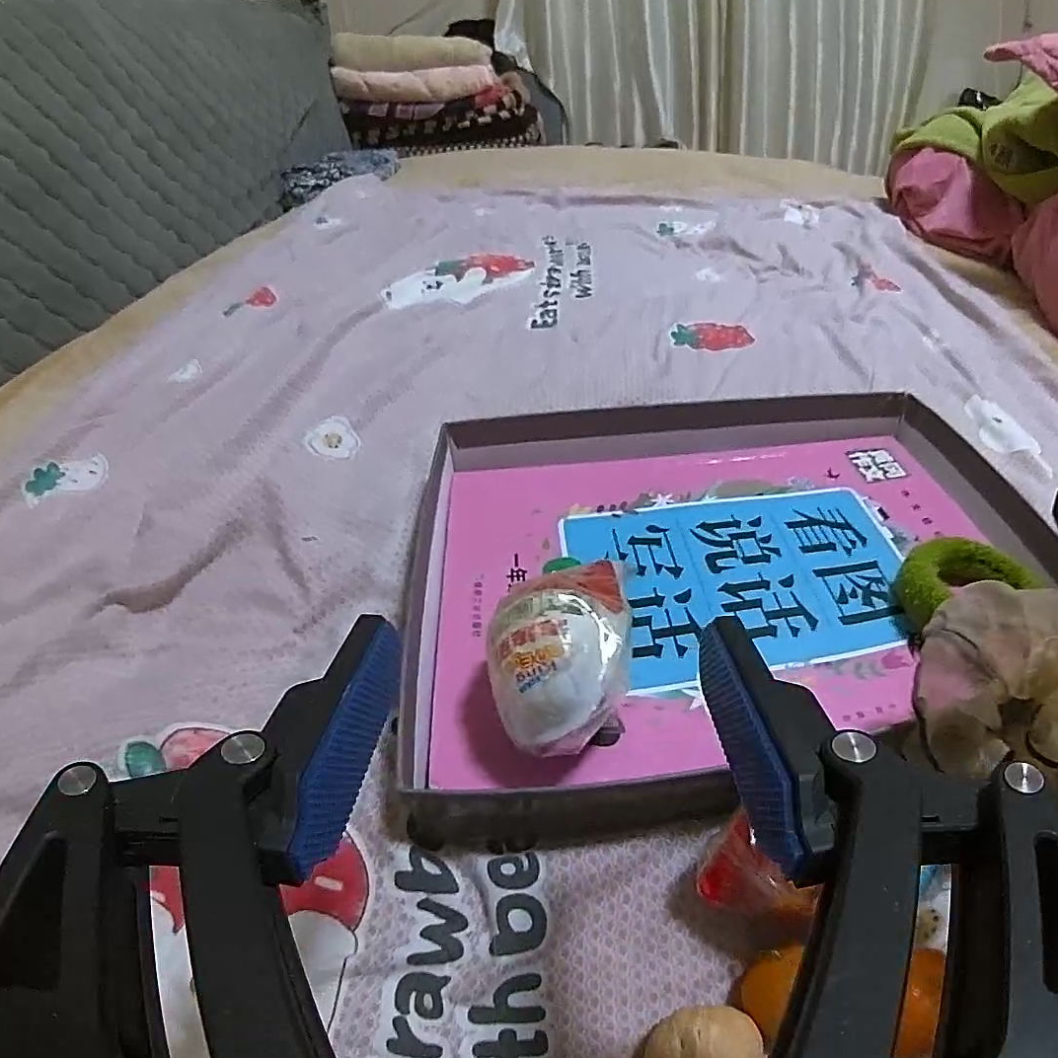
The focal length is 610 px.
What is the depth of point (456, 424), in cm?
34.5
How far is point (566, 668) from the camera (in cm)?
17.7
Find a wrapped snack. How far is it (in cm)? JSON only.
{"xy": [561, 666], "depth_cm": 17.7}
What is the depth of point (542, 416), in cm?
34.8
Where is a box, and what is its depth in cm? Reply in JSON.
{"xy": [763, 408], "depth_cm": 35.3}
